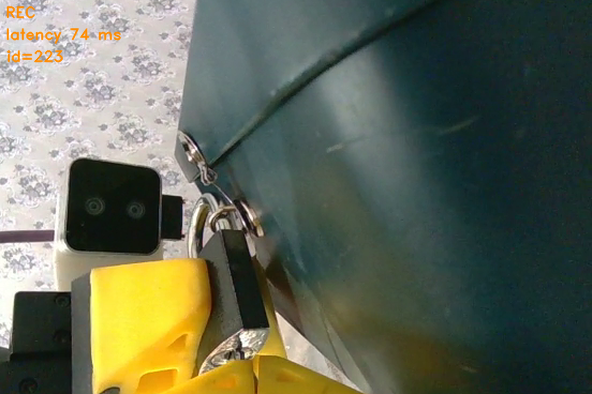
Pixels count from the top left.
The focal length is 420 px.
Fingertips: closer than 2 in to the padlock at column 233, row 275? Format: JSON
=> {"answer": true}
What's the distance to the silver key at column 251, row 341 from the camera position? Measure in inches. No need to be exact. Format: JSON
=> {"answer_in": 4}
